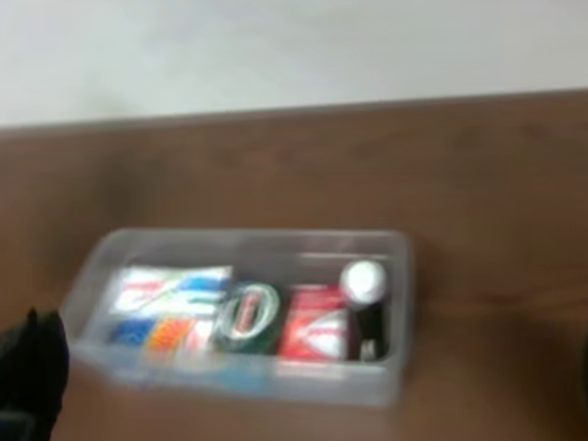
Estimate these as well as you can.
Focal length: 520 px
(1) Give me the depth of the white cap.
Solution: 42.2 centimeters
(2) teleop check: sideways distance from claw to the container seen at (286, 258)?
Solution: left 3.8 centimeters
(3) Given the gripper's current pointing direction, how far ahead of the fingertips is the container?
Solution: 36.0 centimeters
(4) For the next grasp on the white cap, shift left or shift right?
Solution: right
